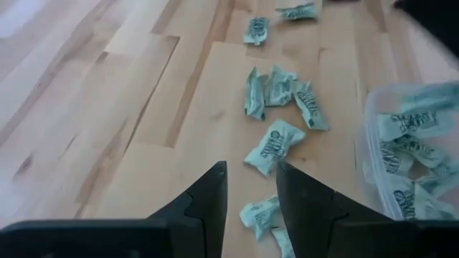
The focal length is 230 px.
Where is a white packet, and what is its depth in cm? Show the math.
Position in the image: (284, 135)
Endpoints: (263, 136), (284, 156)
Size in the image = sqrt((284 - 263)^2 + (156 - 136)^2) = 29 px
Actual size ≈ 2.7 cm
Distance from the camera = focal length * actual size / size in the image = 230 * 2.7 / 29 = 21.4 cm
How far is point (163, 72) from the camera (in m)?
0.267
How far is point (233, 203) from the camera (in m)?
0.190
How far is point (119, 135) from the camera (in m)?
0.223
